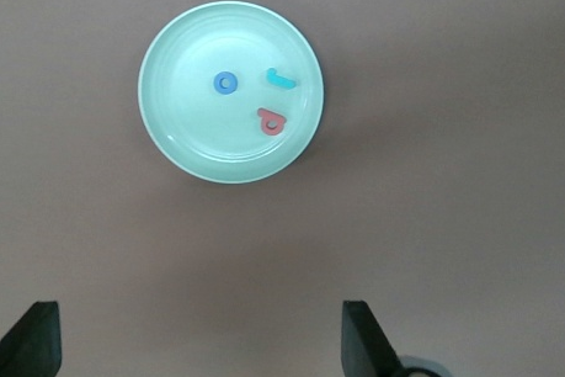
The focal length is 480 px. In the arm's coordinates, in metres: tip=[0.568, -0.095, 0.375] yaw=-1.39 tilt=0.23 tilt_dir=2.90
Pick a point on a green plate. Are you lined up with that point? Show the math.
Green plate: pixel (230, 77)
Spot straight below the gripper: (254, 86)
Gap right in the picture ≈ -0.026 m
Gap up in the picture ≈ 0.012 m
Picture right, in the arm's axes = (cos(yaw), sin(yaw)) = (cos(-1.39), sin(-1.39)) = (0.180, -0.984)
Picture up, in the arm's axes = (-sin(yaw), cos(yaw)) = (0.984, 0.180)
Move = gap right × picture right + gap up × picture up = -0.026 × (0.180, -0.984) + 0.012 × (0.984, 0.180) = (0.007, 0.028) m
New position = tip + move = (0.568, -0.095) + (0.007, 0.028) = (0.575, -0.067) m
Length of the move = √(0.007² + 0.028²) = 0.029 m
Lined up (within 0.02 m)? 0.029 ≥ 0.02, so no
